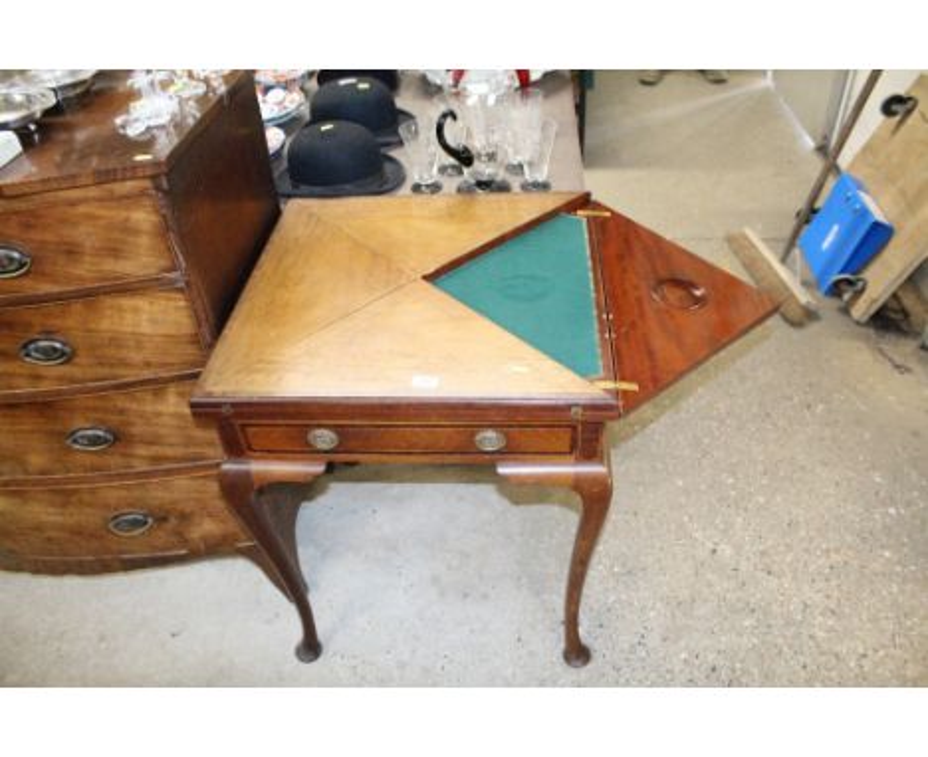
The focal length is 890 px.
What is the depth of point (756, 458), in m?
2.113
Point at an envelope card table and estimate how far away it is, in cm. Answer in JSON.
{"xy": [453, 351], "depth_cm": 139.1}
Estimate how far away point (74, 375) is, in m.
1.478
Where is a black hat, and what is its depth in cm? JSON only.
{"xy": [338, 163], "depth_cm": 182.9}
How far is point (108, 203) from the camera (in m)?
1.315
